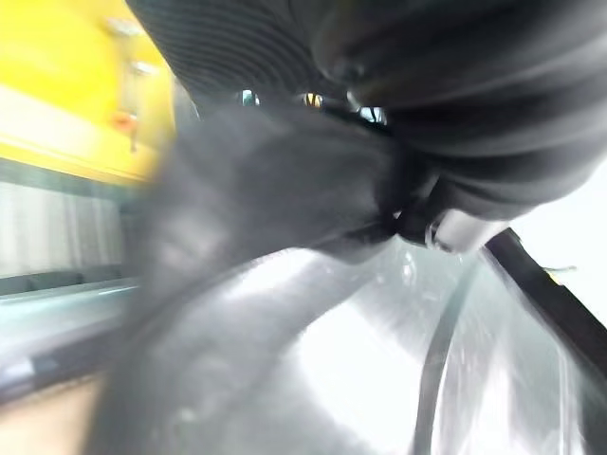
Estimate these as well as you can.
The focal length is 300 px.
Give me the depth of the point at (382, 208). roughly 103 millimetres
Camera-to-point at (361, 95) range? roughly 75 millimetres
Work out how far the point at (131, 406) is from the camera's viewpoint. roughly 119 millimetres
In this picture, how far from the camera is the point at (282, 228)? roughly 117 millimetres
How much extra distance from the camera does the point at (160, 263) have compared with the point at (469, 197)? roughly 36 millimetres
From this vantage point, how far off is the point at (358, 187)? roughly 92 millimetres
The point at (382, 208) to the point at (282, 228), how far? roughly 39 millimetres
